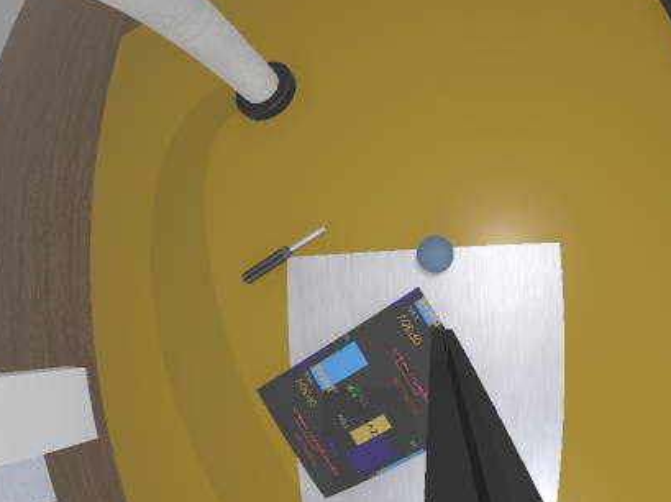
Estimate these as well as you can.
Relative to the camera, the book @ 360,397 sits at a depth of forty-one centimetres.
The straight-line distance between the ball @ 435,253 and the book @ 360,397 is eighteen centimetres.
The distance separating the screwdriver @ 276,258 and the point at 391,41 is roughly thirty-three centimetres.
From the lens, the screwdriver @ 276,258 is about forty-six centimetres away.
Out of the ball @ 435,253 and the point at 391,41, closest to the camera is the ball @ 435,253.
From the lens, the point at 115,424 is about fifty-five centimetres away.
